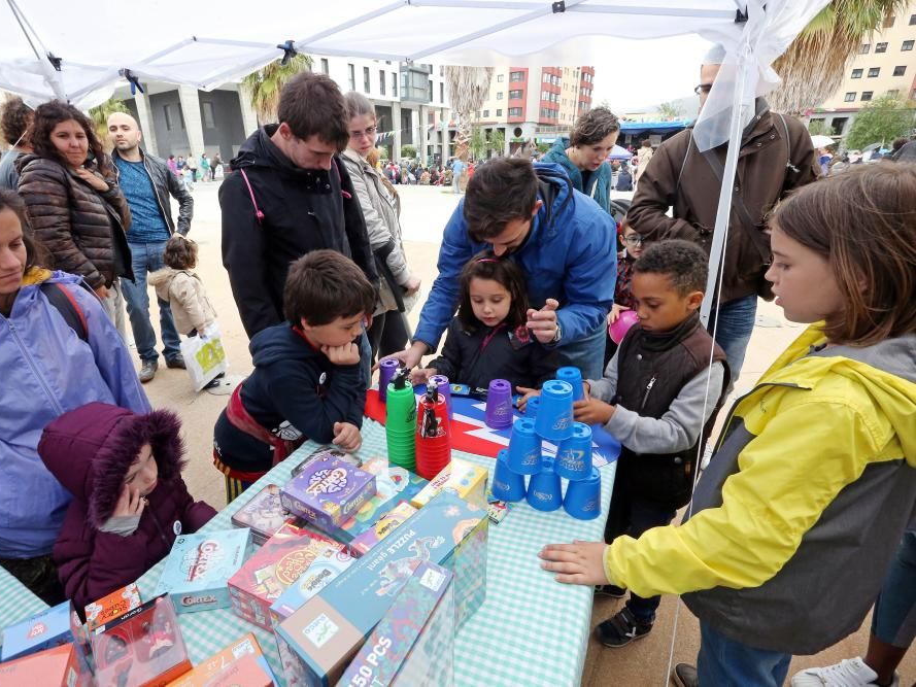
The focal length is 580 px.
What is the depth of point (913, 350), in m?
0.756
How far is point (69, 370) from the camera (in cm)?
114.9
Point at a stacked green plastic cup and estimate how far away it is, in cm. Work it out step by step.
Position in the image: (401, 422)
Endpoints: (399, 370), (402, 467)
Span in the image = √((402 − 399)² + (467 − 370)²) = 97 px
True span ≈ 19.0 cm
Depth = focal length × true span ÷ span in the image = 580 × 19.0 ÷ 97 = 113.6 cm
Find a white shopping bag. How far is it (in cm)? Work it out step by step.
Position in the image: (204, 356)
Endpoints: (198, 390), (212, 322)
Span in the image = √((212 − 198)² + (390 − 322)²) = 69 px
True span ≈ 31.8 cm
Depth = focal length × true span ÷ span in the image = 580 × 31.8 ÷ 69 = 267.3 cm
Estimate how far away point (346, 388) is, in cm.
127.0
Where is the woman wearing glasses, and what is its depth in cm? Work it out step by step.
Position in the image: (379, 228)
Endpoints: (357, 94), (400, 349)
Span in the image = √((400 − 357)² + (349 − 94)²) = 259 px
True span ≈ 98.4 cm
Depth = focal length × true span ÷ span in the image = 580 × 98.4 ÷ 259 = 220.4 cm
